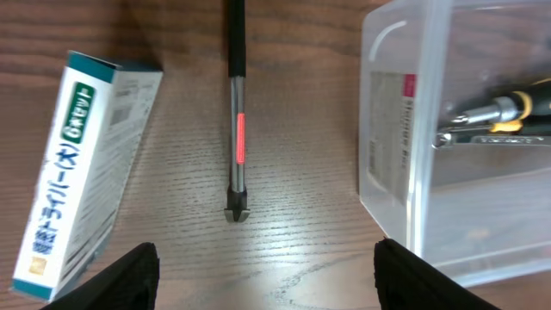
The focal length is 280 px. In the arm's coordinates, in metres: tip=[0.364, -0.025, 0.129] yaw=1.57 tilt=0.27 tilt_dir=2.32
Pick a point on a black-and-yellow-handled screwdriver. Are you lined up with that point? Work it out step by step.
Black-and-yellow-handled screwdriver: pixel (527, 102)
Where the gripper would land: (245, 157)
Offset right in the image ≈ 0.238 m
Offset up in the image ≈ 0.038 m
Image right, in the arm's axes = (cos(yaw), sin(yaw)) = (cos(1.57), sin(1.57)) = (0.001, 1.000)
Image up, in the arm's axes = (-sin(yaw), cos(yaw)) = (-1.000, 0.001)
Move = offset right · image right + offset up · image up = 0.238 · (0.001, 1.000) + 0.038 · (-1.000, 0.001) = (-0.038, 0.238) m
New position = tip + move = (0.364, -0.025) + (-0.038, 0.238) = (0.326, 0.213) m
Distance to move = √((-0.038)² + 0.238²) = 0.241 m
Lined up (within 0.02 m)? 0.241 ≥ 0.02, so no
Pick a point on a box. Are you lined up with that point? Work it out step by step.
Box: pixel (108, 90)
Where the gripper would land: (245, 157)
Offset right in the image ≈ -0.066 m
Offset up in the image ≈ 0.052 m
Image right, in the arm's axes = (cos(yaw), sin(yaw)) = (cos(1.57), sin(1.57)) = (0.001, 1.000)
Image up, in the arm's axes = (-sin(yaw), cos(yaw)) = (-1.000, 0.001)
Move = offset right · image right + offset up · image up = -0.066 · (0.001, 1.000) + 0.052 · (-1.000, 0.001) = (-0.052, -0.066) m
New position = tip + move = (0.364, -0.025) + (-0.052, -0.066) = (0.312, -0.091) m
Distance to move = √((-0.052)² + (-0.066)²) = 0.084 m
Lined up (within 0.02 m)? 0.084 ≥ 0.02, so no
